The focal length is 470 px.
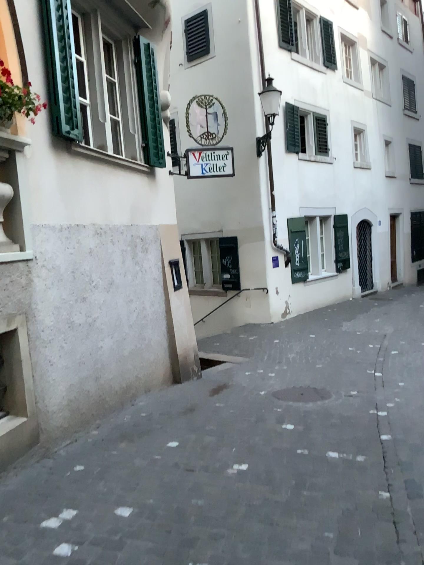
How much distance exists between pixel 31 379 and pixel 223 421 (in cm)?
182

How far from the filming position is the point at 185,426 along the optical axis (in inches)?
171

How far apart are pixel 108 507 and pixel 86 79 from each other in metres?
3.68

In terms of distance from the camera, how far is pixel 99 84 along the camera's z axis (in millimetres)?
4781

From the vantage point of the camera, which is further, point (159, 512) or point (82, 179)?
point (82, 179)

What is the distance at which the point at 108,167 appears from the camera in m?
4.99

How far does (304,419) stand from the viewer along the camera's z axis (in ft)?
14.7

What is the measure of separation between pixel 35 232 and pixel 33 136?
77cm

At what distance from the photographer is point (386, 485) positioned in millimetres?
3068

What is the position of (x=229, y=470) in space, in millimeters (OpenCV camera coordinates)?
(131, 1367, 3316)

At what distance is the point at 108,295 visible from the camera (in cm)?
486

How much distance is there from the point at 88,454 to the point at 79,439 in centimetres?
42

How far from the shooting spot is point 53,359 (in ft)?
12.6

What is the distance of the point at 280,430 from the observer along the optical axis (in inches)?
165

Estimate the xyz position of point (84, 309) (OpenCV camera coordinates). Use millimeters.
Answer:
(-1186, 305, 4387)

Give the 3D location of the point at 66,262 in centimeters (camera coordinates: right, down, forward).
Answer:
(-128, -12, 414)

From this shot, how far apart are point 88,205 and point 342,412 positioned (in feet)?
10.5

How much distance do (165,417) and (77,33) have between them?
369cm

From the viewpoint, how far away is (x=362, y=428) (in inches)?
165
